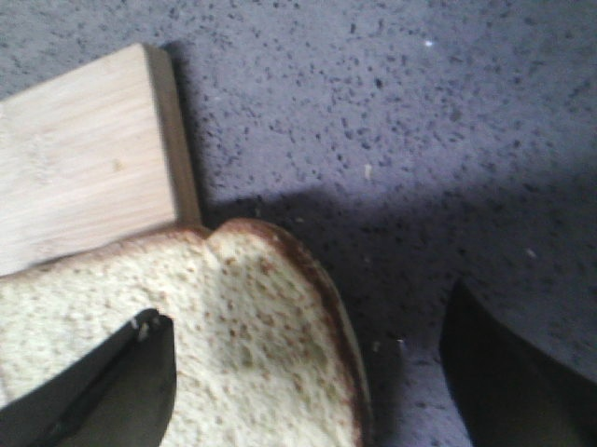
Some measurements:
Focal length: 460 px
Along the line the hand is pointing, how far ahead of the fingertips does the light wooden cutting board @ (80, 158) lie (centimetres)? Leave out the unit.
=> 8.4
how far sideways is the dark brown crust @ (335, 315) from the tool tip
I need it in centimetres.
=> 0.9 to the right
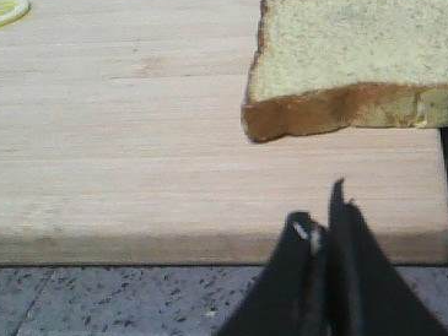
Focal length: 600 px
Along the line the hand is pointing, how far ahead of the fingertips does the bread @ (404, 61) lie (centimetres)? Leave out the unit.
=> 15.1
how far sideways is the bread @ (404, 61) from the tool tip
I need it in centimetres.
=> 3.5 to the right
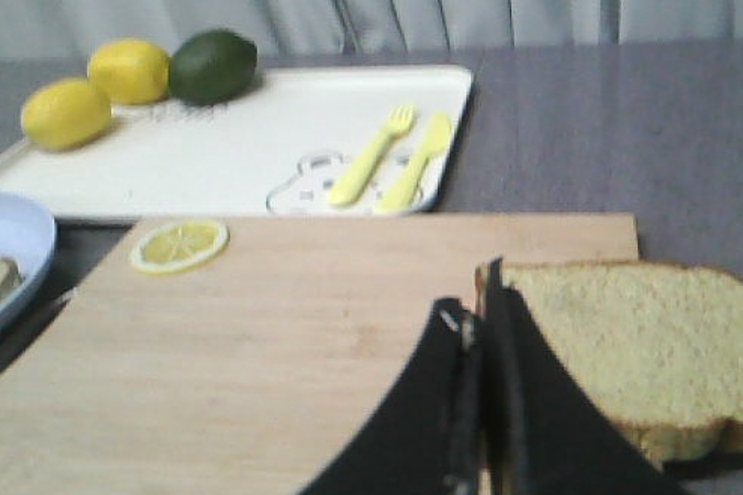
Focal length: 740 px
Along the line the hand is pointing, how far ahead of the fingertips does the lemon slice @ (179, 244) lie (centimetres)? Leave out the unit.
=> 32.1
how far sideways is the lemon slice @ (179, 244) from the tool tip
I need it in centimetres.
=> 18.7 to the left
